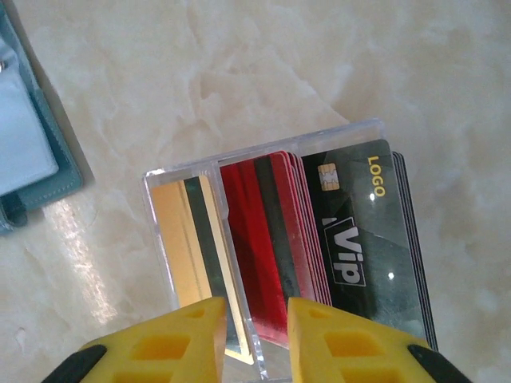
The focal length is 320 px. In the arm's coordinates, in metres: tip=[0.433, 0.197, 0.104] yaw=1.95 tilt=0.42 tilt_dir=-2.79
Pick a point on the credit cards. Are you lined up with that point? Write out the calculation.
Credit cards: pixel (287, 240)
Spot straight below the gripper: (255, 269)
Error right in the image ≈ 0.013 m
Error up in the image ≈ 0.015 m
Image right, in the arm's axes = (cos(yaw), sin(yaw)) = (cos(1.95), sin(1.95)) = (-0.370, 0.929)
Image up, in the arm's axes = (-sin(yaw), cos(yaw)) = (-0.929, -0.370)
Move = error right · image right + error up · image up = 0.013 · (-0.370, 0.929) + 0.015 · (-0.929, -0.370) = (-0.019, 0.007) m
Goal = tip + move = (0.433, 0.197) + (-0.019, 0.007) = (0.414, 0.204) m
Distance to move = √((-0.019)² + 0.007²) = 0.02025 m
Lined up (within 0.02 m)? 0.02025 ≥ 0.02, so no
